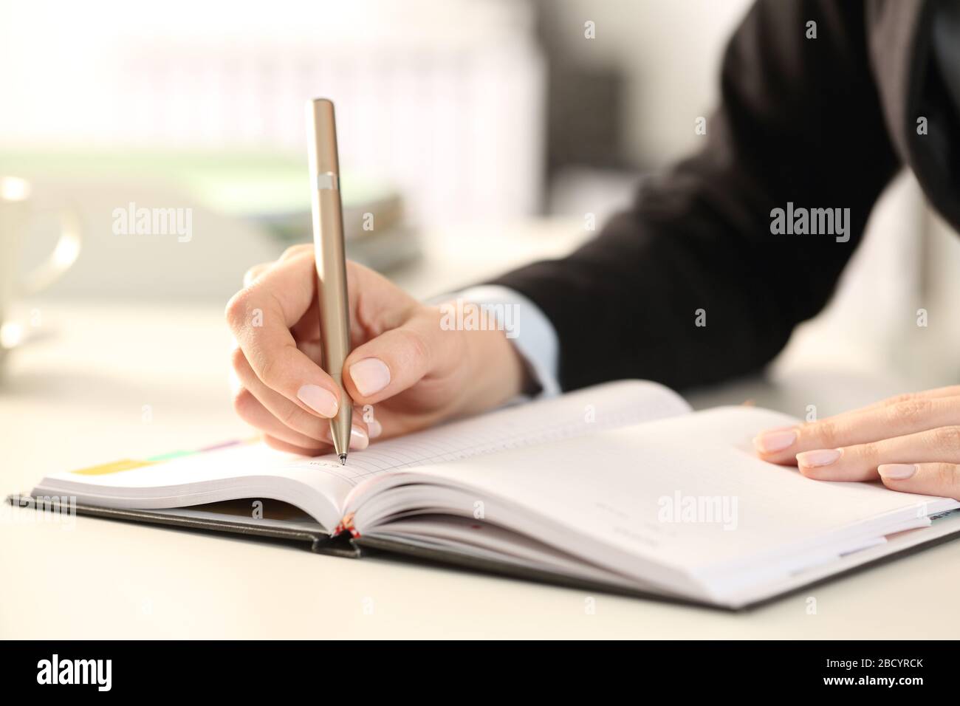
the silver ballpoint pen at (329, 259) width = 9 mm.
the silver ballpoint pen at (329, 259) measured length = 128 mm.
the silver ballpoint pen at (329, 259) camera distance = 599 mm.
